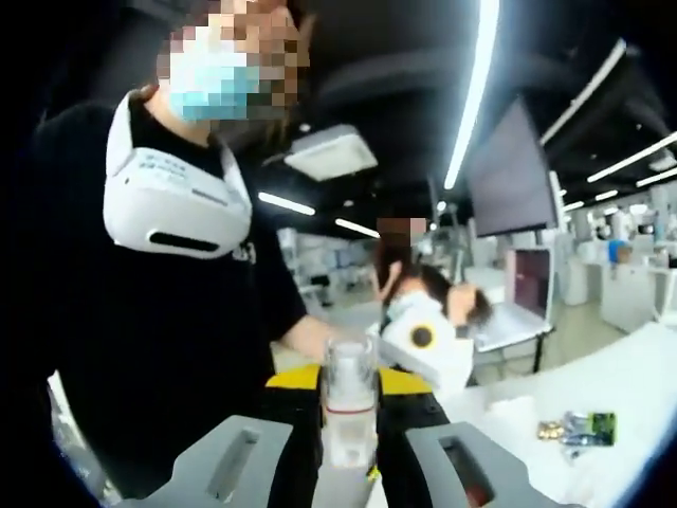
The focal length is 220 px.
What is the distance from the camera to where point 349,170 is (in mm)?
3043

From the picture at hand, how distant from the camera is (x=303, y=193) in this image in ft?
14.300

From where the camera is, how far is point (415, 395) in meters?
0.080

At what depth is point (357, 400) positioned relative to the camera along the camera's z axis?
3.91 inches

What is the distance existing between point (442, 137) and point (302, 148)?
1.944m

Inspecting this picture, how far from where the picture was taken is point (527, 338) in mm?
486

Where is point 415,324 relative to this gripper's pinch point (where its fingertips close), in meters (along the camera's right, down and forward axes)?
(0.051, 0.003, 0.082)

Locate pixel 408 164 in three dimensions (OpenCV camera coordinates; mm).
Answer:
(960, -1705, 3462)

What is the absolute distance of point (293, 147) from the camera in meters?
2.479

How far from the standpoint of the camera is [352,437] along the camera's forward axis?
3.96 inches

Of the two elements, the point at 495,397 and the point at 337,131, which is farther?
the point at 337,131

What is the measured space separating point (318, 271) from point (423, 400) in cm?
557.3

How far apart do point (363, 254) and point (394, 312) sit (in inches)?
214.18

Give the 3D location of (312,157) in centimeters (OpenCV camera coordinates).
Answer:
(-48.9, -132.8, 251.2)

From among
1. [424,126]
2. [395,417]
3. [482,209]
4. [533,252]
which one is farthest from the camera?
[424,126]

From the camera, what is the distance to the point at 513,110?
39.4cm

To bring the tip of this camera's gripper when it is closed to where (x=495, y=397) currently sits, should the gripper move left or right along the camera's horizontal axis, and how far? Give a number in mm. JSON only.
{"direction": "right", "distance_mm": 371}

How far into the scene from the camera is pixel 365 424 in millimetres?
100

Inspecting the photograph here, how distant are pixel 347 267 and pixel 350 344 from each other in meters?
5.533

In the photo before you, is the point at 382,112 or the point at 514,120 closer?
the point at 514,120

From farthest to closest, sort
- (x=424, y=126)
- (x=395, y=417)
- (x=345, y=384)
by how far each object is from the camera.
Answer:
(x=424, y=126) > (x=345, y=384) > (x=395, y=417)

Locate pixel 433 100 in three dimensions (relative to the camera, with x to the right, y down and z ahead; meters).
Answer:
(0.911, -1.860, 1.905)

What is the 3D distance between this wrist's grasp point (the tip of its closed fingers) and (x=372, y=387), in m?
0.028

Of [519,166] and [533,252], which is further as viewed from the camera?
[533,252]

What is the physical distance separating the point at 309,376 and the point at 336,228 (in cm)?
573.8

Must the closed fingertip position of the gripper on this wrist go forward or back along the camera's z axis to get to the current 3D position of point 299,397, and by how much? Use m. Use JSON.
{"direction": "back", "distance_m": 0.054}

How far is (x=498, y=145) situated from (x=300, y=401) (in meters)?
0.835
